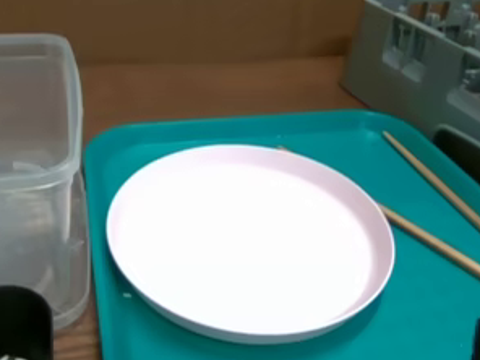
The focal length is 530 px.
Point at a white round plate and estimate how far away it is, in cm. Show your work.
Pixel: (252, 245)
Endpoints: (109, 244), (393, 244)
Span in pixels = 393 - 109 = 284 px
True span: about 18.2 cm
Distance = focal length * true span / span in pixels = 530 * 18.2 / 284 = 34.0 cm
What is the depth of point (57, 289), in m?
0.28
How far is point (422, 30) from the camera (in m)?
0.49
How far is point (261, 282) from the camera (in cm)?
32.7
